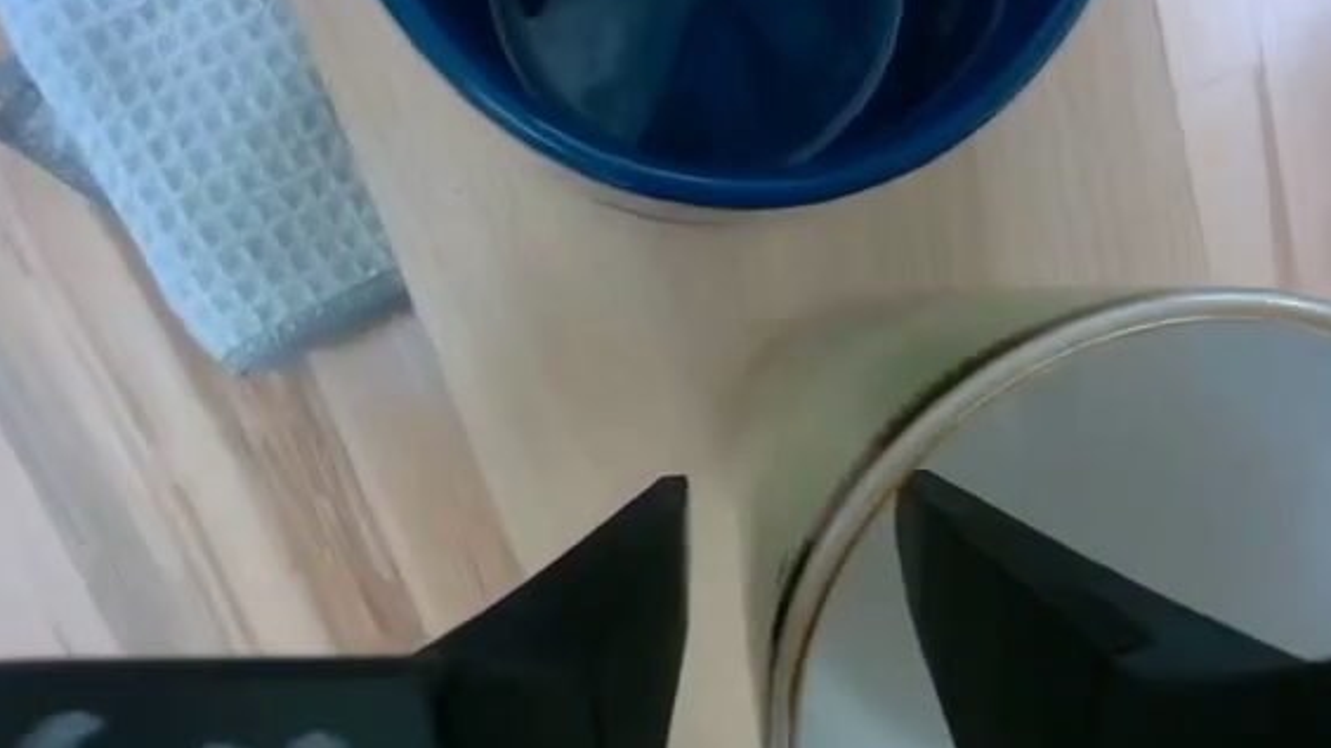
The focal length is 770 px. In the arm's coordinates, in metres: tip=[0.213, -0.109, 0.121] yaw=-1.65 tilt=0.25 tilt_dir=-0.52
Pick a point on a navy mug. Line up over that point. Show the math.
Navy mug: pixel (1004, 36)
Where the gripper would land: (791, 505)
Error right in the image ≈ 0.035 m
Error up in the image ≈ 0.069 m
Image right, in the arm's axes = (cos(yaw), sin(yaw)) = (cos(-1.65), sin(-1.65)) = (-0.079, -0.997)
Image up, in the arm's axes = (-sin(yaw), cos(yaw)) = (0.997, -0.079)
Move = error right * image right + error up * image up = 0.035 * (-0.079, -0.997) + 0.069 * (0.997, -0.079) = (0.066, -0.040) m
Target = tip + move = (0.213, -0.109) + (0.066, -0.040) = (0.279, -0.149) m
Length of the move = sqrt(0.066^2 + (-0.040)^2) = 0.077 m
Already lined up (within 0.02 m)? 0.077 >= 0.02, so no
